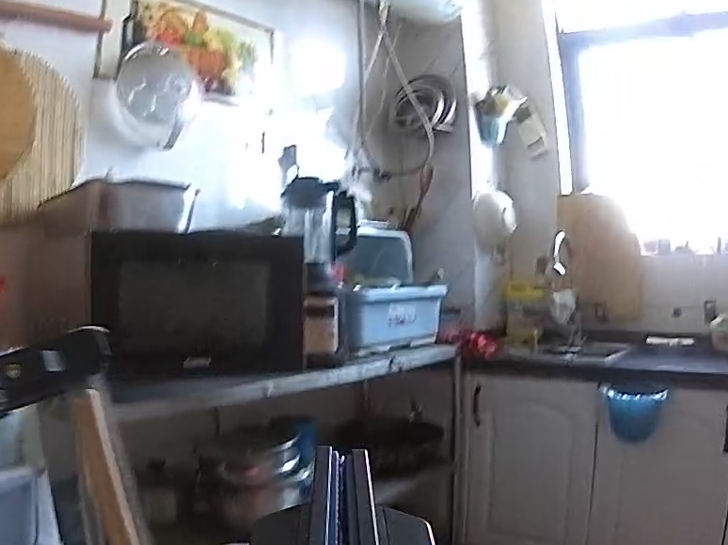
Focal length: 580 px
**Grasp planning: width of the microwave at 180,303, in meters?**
Approximately 0.241 m.

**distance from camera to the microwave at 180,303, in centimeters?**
About 94.9 cm.

